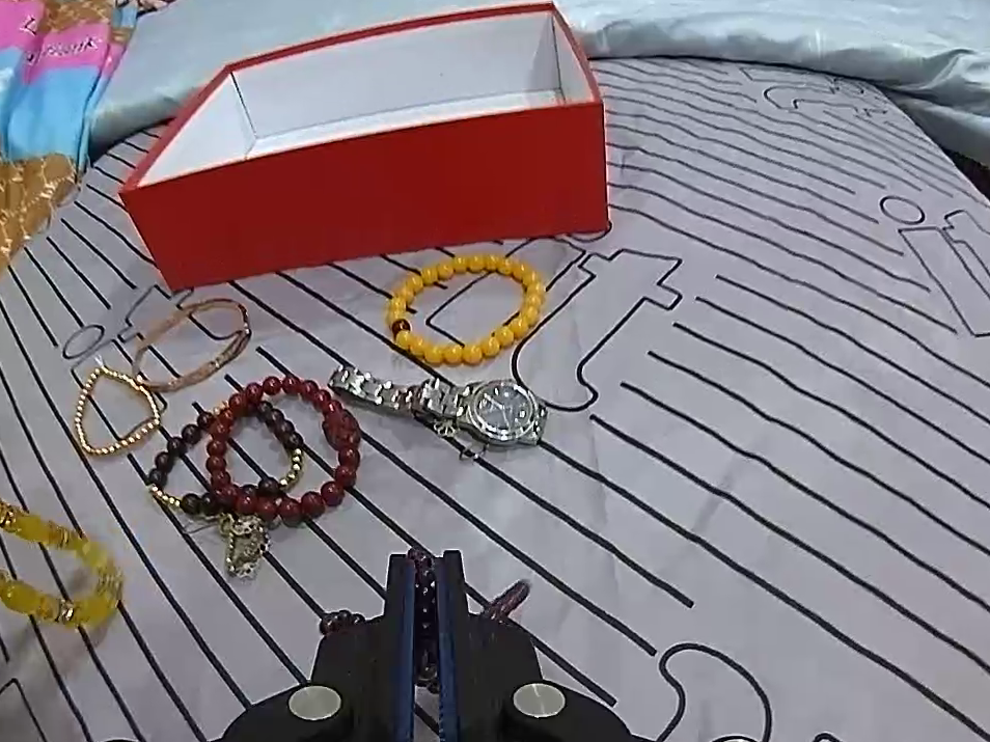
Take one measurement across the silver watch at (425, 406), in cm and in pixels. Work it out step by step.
Actual span ≈ 7.3 cm
Opposite edges: (353, 401), (546, 416)
Span in pixels = √((546 - 353)² + (416 - 401)²) = 194 px
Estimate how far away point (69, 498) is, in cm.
24.5
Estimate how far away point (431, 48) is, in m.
0.374
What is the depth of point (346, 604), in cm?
19.5
